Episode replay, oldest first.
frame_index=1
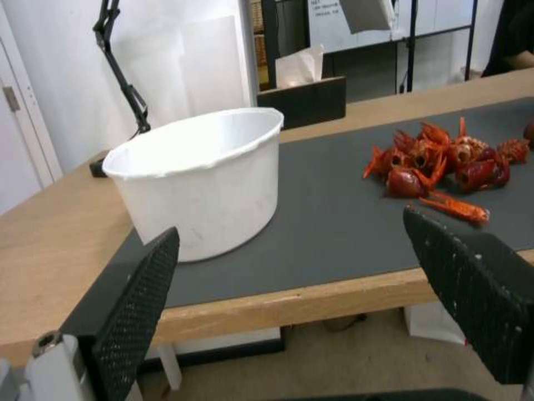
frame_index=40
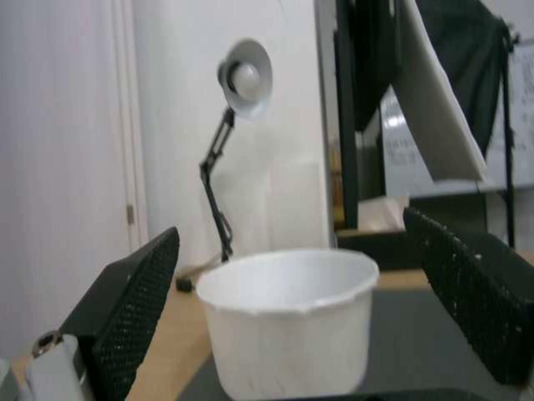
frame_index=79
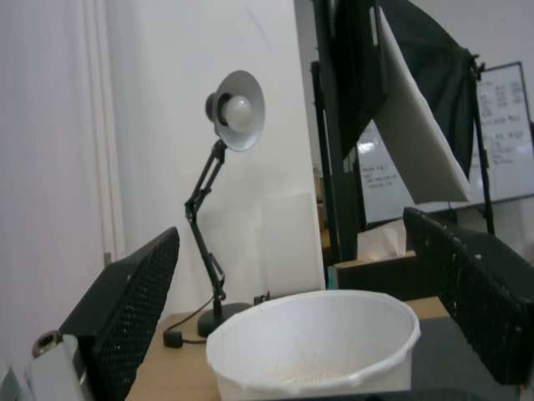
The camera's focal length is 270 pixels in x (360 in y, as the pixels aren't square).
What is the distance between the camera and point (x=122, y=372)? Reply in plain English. 7.1 cm from the camera.
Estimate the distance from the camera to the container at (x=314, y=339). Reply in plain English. 40.5 cm, roughly.
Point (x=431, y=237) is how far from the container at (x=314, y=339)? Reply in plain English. It comes to 33.8 cm.
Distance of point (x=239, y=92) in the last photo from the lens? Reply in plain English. About 65.5 cm.
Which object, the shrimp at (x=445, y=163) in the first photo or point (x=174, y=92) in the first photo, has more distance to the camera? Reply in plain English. The more distant is point (x=174, y=92) in the first photo.
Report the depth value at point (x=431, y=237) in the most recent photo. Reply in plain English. That's 10.1 cm.
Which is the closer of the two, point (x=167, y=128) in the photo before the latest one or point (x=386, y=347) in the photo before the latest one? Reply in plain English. The closer one is point (x=386, y=347) in the photo before the latest one.
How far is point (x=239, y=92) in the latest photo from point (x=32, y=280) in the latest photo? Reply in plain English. Estimated: 60.9 cm.
